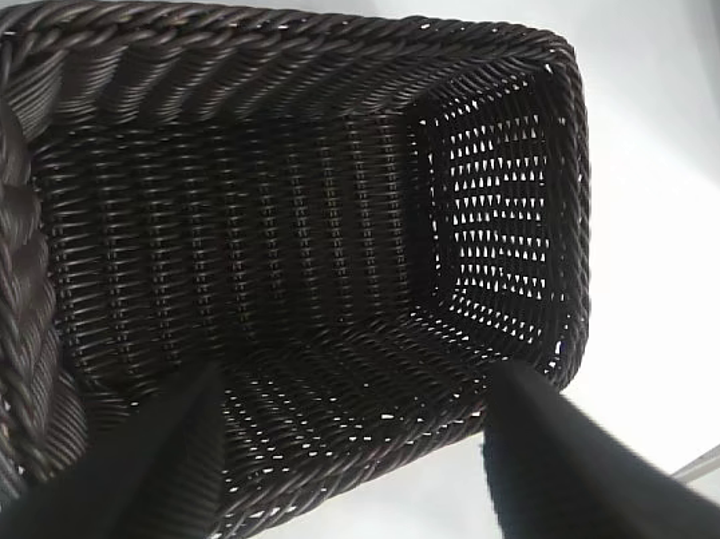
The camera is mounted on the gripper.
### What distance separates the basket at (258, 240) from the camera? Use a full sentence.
From the viewpoint of this photo, the basket at (258, 240) is 35.8 cm away.

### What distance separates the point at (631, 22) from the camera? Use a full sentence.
From the viewpoint of this photo, the point at (631, 22) is 53.7 cm away.

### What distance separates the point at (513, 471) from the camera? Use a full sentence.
From the viewpoint of this photo, the point at (513, 471) is 10.4 cm away.

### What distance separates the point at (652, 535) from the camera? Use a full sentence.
From the viewpoint of this photo, the point at (652, 535) is 6.8 cm away.

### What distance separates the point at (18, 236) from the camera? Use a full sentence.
From the viewpoint of this photo, the point at (18, 236) is 22.8 cm away.

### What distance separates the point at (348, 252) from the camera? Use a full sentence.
From the viewpoint of this photo, the point at (348, 252) is 39.1 cm away.

